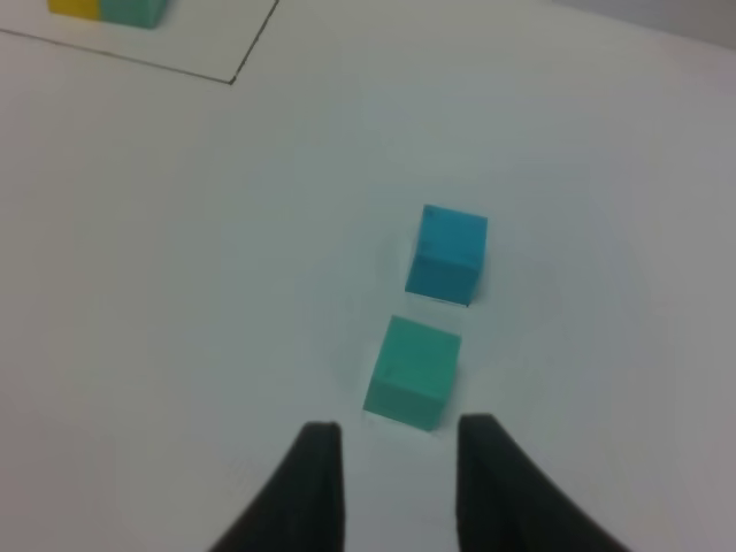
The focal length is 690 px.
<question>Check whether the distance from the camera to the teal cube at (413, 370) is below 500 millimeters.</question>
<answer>Yes.</answer>
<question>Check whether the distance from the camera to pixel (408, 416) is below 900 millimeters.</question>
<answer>Yes.</answer>
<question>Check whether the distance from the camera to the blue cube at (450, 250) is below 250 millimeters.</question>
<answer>No.</answer>
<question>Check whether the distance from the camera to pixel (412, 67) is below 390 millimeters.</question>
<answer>No.</answer>
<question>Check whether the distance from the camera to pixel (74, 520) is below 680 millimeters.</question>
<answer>Yes.</answer>
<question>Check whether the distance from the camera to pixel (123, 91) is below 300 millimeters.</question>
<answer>No.</answer>
